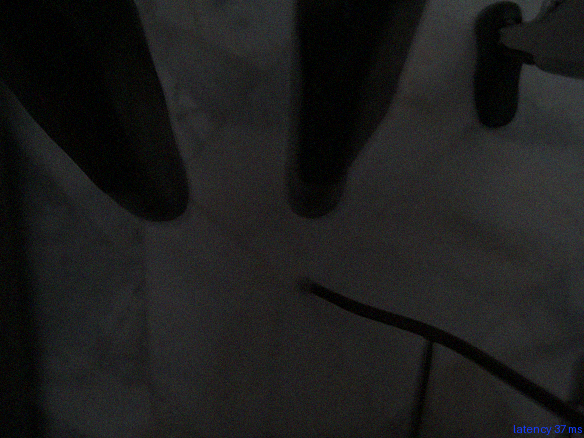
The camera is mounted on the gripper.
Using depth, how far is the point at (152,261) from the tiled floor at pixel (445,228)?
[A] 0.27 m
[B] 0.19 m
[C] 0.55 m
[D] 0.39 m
C
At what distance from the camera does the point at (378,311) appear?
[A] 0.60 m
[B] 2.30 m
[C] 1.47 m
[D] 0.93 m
A
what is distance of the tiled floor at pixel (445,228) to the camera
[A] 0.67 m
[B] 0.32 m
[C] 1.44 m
A
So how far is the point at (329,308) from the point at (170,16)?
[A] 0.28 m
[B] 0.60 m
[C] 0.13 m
B
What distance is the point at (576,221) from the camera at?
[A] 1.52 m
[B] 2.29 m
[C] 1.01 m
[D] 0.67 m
D
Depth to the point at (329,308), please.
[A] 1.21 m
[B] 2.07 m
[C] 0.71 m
C
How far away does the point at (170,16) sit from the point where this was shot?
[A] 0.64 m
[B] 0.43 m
A
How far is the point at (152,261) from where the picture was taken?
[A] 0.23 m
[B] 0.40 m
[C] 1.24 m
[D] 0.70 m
D
